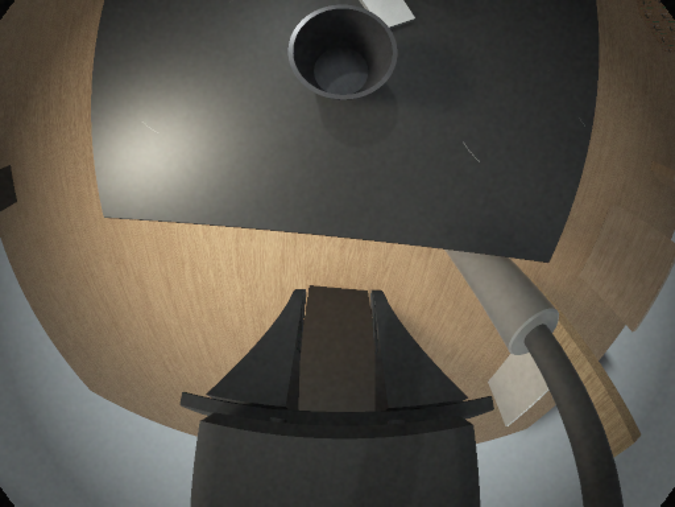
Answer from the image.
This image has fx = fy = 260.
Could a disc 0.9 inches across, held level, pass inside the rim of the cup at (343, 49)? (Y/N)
Y.

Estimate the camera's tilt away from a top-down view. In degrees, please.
30 deg.

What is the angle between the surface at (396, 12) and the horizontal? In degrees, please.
0 deg.

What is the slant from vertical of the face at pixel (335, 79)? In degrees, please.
90 deg.

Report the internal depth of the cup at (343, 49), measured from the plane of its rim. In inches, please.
2.3 inches.

